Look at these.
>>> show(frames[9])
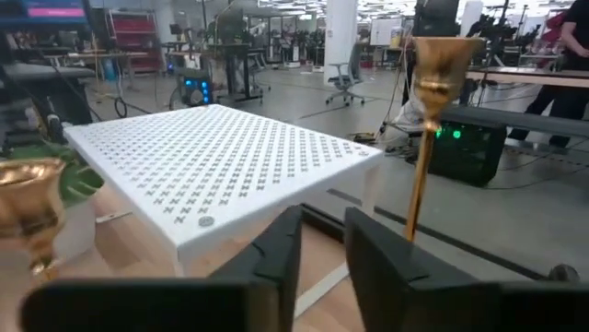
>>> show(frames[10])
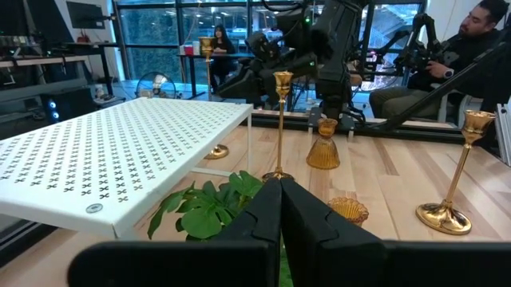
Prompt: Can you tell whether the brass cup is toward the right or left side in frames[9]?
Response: left

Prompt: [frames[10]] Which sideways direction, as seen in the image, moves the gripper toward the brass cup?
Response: right

